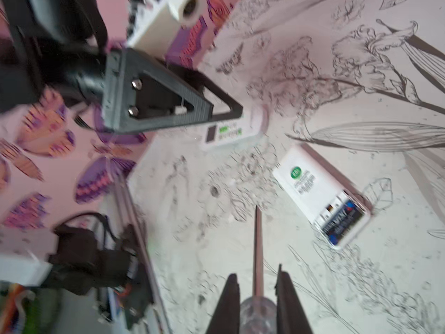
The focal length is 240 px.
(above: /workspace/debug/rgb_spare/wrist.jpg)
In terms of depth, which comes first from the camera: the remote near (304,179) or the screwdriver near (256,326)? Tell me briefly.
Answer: The screwdriver sits closer.
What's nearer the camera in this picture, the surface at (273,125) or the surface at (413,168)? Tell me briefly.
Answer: The surface at (413,168) is the nearer one.
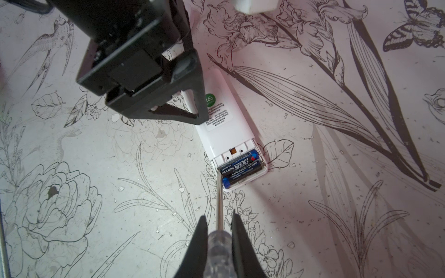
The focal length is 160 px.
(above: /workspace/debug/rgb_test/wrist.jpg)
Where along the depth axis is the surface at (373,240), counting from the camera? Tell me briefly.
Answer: That's 142 mm.
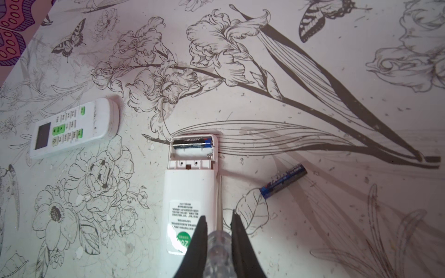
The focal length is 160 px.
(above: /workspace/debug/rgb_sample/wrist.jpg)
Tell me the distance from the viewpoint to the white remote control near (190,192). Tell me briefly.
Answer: 147 mm.
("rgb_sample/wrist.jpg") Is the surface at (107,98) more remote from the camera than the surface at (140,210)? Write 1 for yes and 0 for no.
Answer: 1
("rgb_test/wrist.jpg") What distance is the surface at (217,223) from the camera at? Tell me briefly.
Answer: About 88 mm from the camera.
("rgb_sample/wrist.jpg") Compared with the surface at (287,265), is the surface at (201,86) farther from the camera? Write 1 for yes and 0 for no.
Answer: 1
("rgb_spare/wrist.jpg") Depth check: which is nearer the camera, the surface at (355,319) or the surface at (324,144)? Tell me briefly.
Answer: The surface at (355,319) is closer to the camera.
